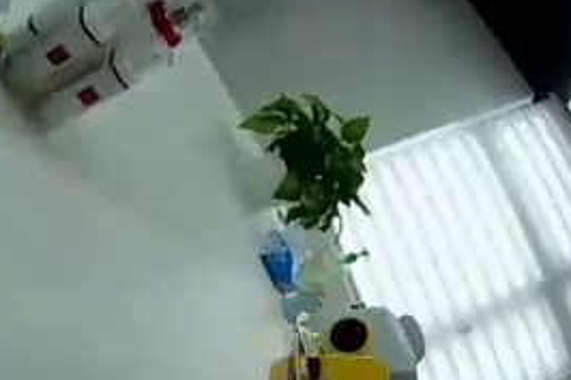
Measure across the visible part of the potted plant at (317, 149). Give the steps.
Physical size ≈ 32.5 cm
Opposite edges: (294, 100), (344, 207)
Apparent size = sqrt((344 - 294)^2 + (207 - 100)^2) = 118 px
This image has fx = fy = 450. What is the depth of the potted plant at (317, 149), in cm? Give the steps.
Distance from the camera = focal length * physical size / apparent size = 450 * 32.5 / 118 = 123.9 cm
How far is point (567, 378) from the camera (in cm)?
219.0
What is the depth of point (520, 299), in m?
2.356
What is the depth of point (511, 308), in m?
2.349
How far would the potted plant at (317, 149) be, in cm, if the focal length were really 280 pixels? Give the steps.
Distance from the camera = focal length * physical size / apparent size = 280 * 32.5 / 118 = 77.1 cm
